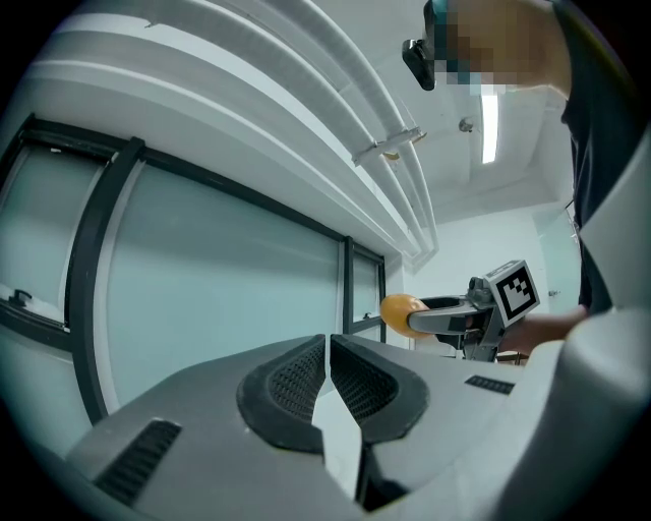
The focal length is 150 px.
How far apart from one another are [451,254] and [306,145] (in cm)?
308.6

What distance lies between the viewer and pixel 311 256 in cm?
128.2

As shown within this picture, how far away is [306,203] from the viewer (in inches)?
40.63

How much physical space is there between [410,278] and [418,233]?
3.115 ft

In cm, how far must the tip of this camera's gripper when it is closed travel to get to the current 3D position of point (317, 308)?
119.8

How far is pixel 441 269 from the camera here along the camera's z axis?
255.9 centimetres

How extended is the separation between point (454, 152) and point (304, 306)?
317.8 cm

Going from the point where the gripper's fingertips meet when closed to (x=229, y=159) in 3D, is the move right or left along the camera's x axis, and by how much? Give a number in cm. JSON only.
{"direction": "left", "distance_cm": 50.1}

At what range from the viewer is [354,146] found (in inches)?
30.41

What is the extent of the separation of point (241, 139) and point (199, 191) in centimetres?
39.6

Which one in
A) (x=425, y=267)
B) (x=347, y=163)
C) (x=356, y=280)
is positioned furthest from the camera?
(x=425, y=267)

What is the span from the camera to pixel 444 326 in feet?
0.521

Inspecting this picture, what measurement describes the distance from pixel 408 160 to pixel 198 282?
1435 mm

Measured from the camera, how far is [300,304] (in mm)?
1123

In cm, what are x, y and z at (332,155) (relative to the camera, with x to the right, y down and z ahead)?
(3.0, -68.2, 88.5)

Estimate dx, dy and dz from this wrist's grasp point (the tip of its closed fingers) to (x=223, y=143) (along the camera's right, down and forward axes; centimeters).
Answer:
(-48.1, -58.1, 40.8)

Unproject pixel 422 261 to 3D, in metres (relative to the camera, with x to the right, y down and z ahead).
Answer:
(1.933, 0.024, 2.827)

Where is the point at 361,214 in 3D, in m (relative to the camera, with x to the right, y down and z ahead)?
(0.303, -0.405, 1.310)

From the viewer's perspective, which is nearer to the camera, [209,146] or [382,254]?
[209,146]

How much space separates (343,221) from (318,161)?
1.724 feet

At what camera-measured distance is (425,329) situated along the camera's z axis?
0.576 feet

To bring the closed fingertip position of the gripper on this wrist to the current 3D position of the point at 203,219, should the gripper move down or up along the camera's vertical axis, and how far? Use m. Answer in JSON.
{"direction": "up", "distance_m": 0.275}

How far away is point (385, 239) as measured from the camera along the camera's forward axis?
166.6 centimetres

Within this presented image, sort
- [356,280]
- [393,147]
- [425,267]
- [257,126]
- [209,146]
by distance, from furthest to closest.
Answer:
[425,267] > [356,280] > [393,147] > [257,126] > [209,146]

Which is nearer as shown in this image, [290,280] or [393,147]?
[393,147]

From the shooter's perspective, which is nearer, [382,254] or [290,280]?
[290,280]

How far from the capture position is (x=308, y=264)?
1.249m
